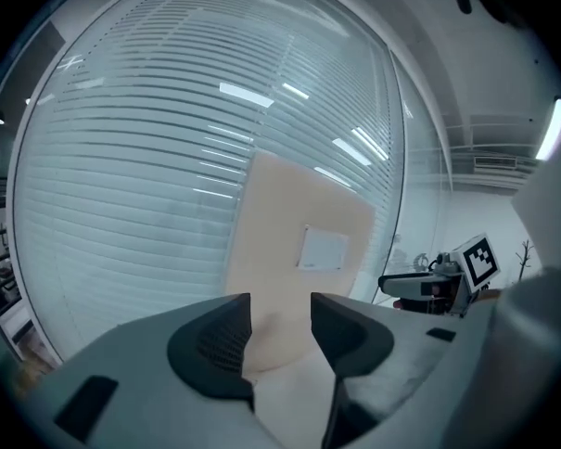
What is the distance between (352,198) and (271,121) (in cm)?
19.4

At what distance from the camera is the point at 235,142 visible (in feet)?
0.657

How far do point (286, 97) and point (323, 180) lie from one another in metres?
0.206

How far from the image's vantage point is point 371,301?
0.454 meters

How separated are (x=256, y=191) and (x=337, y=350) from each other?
5.60 inches

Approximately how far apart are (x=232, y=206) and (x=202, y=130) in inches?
5.09

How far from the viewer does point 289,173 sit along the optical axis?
0.147m

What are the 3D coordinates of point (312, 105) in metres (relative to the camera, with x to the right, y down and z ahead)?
(0.067, -0.258, 0.246)

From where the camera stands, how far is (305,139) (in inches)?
9.92

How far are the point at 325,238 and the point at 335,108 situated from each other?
1.066 ft

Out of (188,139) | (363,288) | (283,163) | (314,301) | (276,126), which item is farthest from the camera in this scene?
(363,288)

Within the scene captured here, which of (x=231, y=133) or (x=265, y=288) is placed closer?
(x=265, y=288)

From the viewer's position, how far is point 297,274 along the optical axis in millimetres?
171

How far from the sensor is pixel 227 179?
0.204 metres

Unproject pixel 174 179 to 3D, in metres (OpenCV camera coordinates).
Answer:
(-0.153, -0.066, 0.171)

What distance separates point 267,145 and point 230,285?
0.222 meters

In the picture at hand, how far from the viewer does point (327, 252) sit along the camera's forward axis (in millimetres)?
188

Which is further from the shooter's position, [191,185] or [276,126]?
[276,126]

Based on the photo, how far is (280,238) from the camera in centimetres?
15.5

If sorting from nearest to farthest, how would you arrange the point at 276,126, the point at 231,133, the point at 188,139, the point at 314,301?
the point at 314,301, the point at 188,139, the point at 231,133, the point at 276,126

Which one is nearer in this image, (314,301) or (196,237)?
(314,301)

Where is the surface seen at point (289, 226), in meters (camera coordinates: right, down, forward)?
(0.010, 0.003, 0.156)

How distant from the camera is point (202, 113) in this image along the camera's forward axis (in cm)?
16.9
